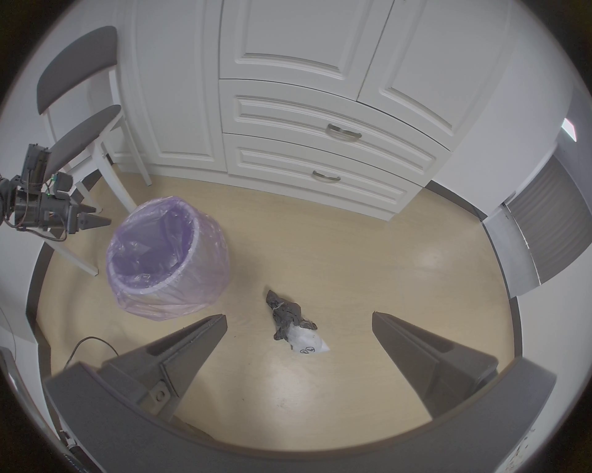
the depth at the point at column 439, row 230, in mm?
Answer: around 842 millimeters
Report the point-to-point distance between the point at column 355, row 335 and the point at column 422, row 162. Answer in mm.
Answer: around 643 millimeters
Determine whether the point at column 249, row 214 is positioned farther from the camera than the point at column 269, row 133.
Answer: yep
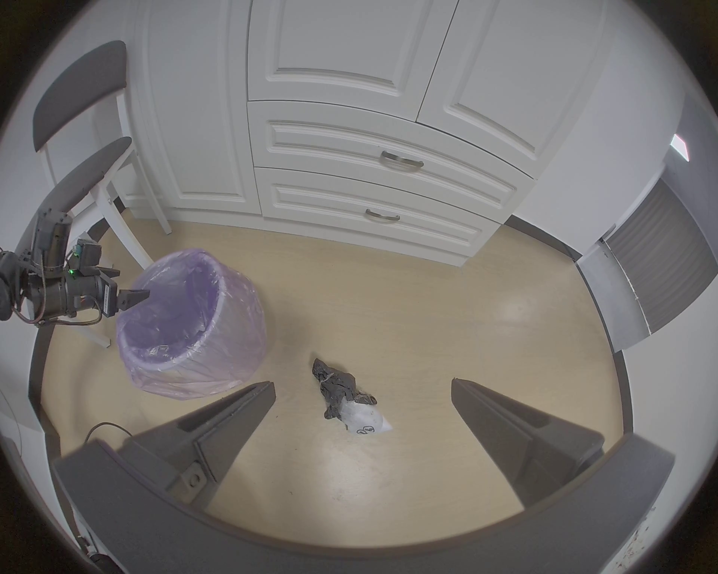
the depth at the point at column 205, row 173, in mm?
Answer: around 457 millimeters
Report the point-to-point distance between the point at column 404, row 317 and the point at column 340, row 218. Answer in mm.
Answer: around 374 millimeters
